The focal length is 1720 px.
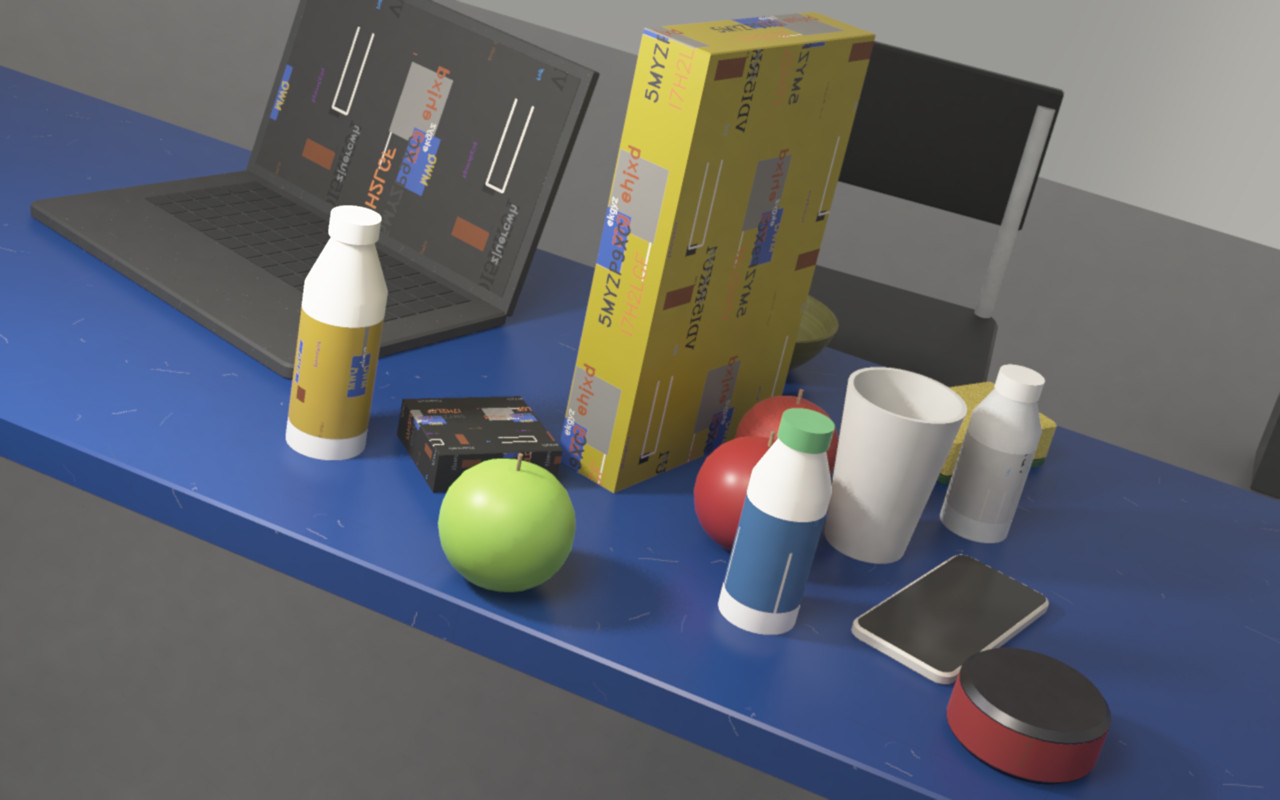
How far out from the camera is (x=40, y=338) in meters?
1.155

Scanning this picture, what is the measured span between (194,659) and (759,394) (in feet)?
4.530

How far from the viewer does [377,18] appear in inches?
55.18

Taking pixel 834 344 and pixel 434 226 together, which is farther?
pixel 834 344

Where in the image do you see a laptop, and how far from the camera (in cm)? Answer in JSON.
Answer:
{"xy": [377, 141], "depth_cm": 139.9}

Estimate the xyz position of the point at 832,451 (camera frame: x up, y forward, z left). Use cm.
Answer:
(-3.4, 114.0, -12.8)

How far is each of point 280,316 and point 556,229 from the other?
9.652 feet

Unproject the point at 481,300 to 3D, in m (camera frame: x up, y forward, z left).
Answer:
(0.077, 1.332, 0.123)

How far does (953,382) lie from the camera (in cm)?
257.1

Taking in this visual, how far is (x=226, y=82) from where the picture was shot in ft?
15.311

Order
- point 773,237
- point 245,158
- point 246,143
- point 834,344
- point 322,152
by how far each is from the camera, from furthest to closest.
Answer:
point 246,143, point 834,344, point 245,158, point 322,152, point 773,237

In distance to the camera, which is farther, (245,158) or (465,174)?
(245,158)

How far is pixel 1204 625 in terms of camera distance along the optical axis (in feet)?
3.674

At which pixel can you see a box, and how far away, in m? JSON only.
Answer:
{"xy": [472, 436], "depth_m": 1.092}

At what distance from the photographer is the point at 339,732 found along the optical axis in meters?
2.279

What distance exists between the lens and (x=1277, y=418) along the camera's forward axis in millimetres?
3525

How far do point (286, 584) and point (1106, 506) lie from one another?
1.586 metres

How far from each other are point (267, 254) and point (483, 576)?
0.469m

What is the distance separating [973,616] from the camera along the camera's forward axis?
41.50 inches
